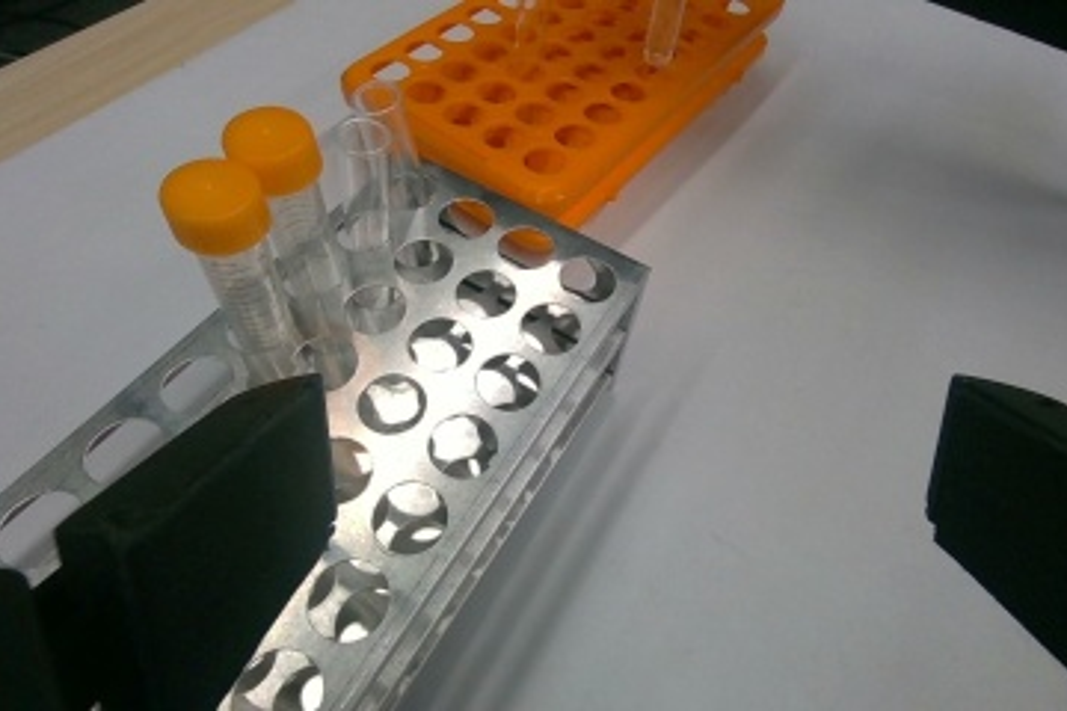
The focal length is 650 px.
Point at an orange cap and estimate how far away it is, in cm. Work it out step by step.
Pixel: (211, 199)
Endpoints: (198, 159), (229, 252)
Apparent size = sqrt((229 - 198)**2 + (252 - 159)**2) = 98 px
True size ~ 2.2 cm
Depth = focal length * true size / apparent size = 650 * 2.2 / 98 = 14.6 cm
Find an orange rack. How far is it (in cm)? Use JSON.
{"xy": [543, 111], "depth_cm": 29.6}
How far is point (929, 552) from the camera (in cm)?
25.2
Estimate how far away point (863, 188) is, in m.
0.363
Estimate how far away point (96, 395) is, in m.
0.247
